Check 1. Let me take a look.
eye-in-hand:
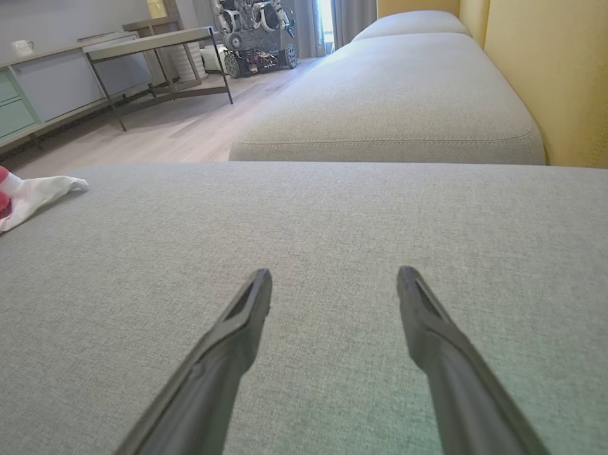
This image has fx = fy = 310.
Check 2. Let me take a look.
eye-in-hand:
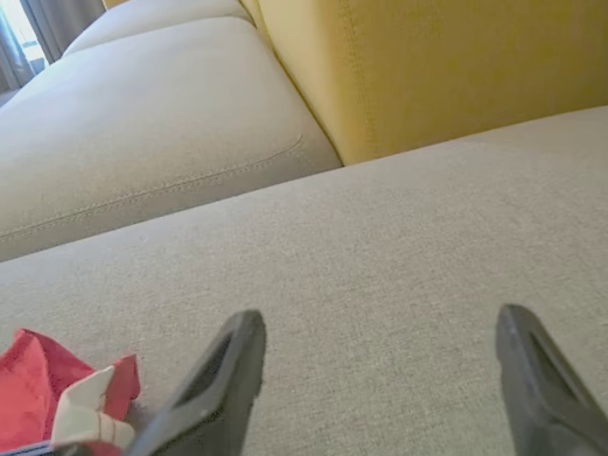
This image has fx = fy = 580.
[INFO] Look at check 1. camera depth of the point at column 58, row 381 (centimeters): 17.7
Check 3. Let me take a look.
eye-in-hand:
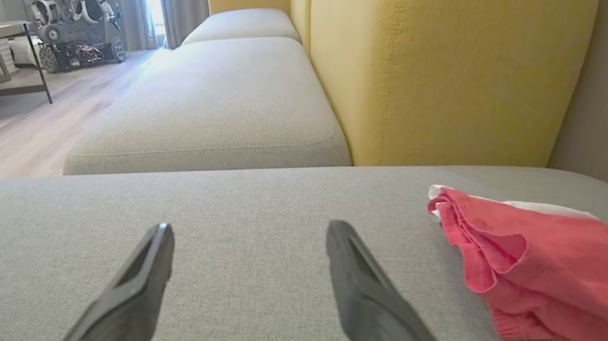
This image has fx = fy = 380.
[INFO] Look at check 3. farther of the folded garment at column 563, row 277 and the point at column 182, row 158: point at column 182, row 158
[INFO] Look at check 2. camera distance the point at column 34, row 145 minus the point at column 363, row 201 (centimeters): 41.3
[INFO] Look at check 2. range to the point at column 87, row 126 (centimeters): 82.5
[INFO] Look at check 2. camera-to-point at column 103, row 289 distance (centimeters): 36.2
